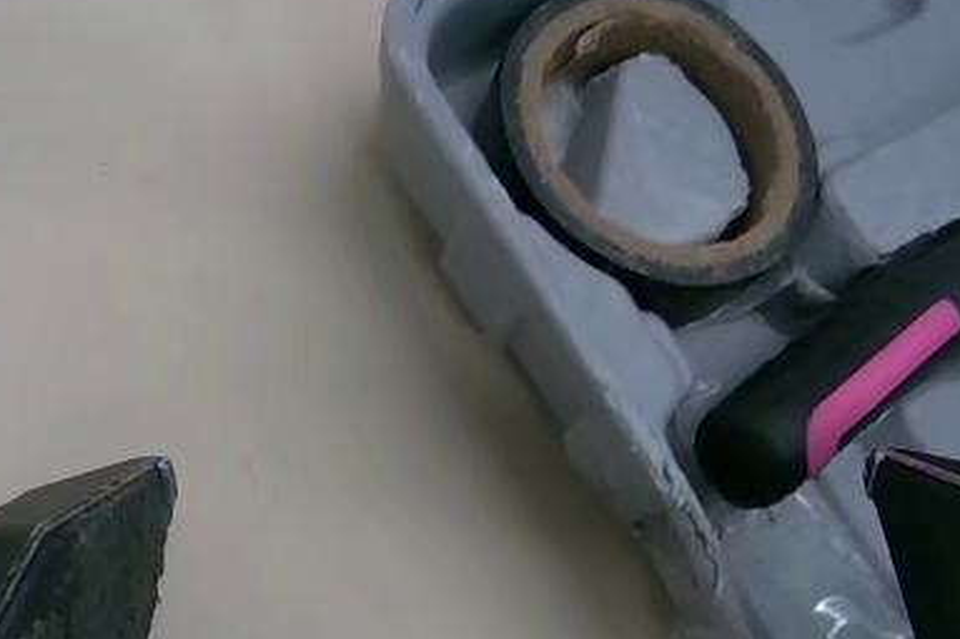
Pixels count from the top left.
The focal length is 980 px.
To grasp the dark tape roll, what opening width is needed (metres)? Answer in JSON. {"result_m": 0.042}
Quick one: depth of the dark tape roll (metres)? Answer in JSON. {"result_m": 0.115}
